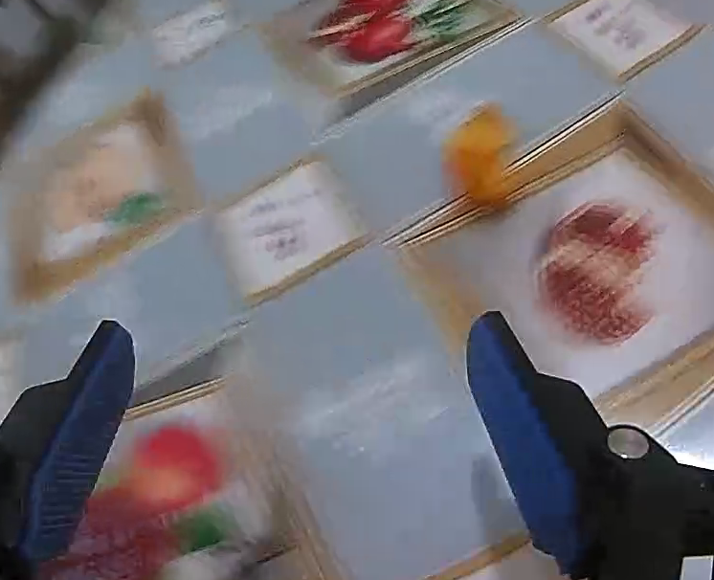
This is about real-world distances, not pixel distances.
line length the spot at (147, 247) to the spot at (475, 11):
231 mm
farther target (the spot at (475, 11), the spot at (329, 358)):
The spot at (475, 11)
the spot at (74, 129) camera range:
381 mm
